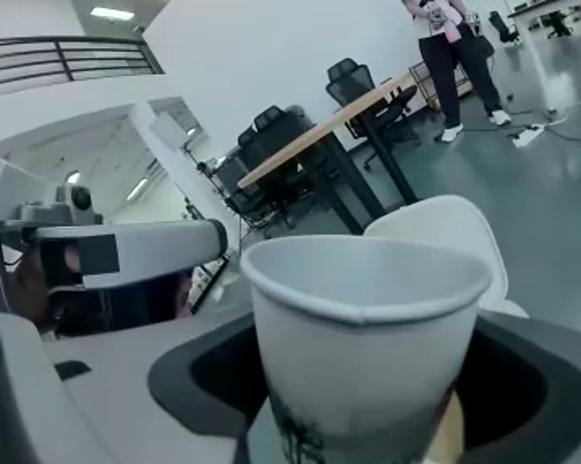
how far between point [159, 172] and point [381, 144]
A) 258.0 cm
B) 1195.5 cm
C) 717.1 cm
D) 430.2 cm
C
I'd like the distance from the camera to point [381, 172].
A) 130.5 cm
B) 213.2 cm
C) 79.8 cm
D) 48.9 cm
B
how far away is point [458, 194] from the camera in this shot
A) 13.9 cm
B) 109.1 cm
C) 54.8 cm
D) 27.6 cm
B
